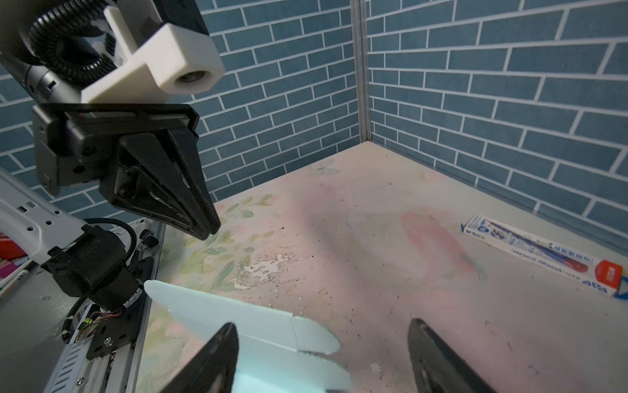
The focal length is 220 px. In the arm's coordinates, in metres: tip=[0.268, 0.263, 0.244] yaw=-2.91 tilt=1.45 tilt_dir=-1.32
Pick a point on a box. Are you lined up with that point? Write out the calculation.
Box: pixel (570, 264)
Where the gripper would land if lowered vertically: below the picture
Offset right in the picture ≈ 0.343 m
Offset up in the picture ≈ 0.170 m
Picture right, in the arm's axes = (cos(yaw), sin(yaw)) = (cos(-2.91), sin(-2.91)) = (-0.973, -0.230)
Picture up, in the arm's axes = (-sin(yaw), cos(yaw)) = (0.230, -0.973)
Move = offset right × picture right + offset up × picture up = 0.343 × (-0.973, -0.230) + 0.170 × (0.230, -0.973) = (-0.295, -0.244) m
New position = tip + move = (0.268, 0.263) + (-0.295, -0.244) = (-0.027, 0.019) m
Distance to move = √((-0.295)² + (-0.244)²) = 0.383 m
Lined up (within 0.02 m)? 0.383 ≥ 0.02, so no
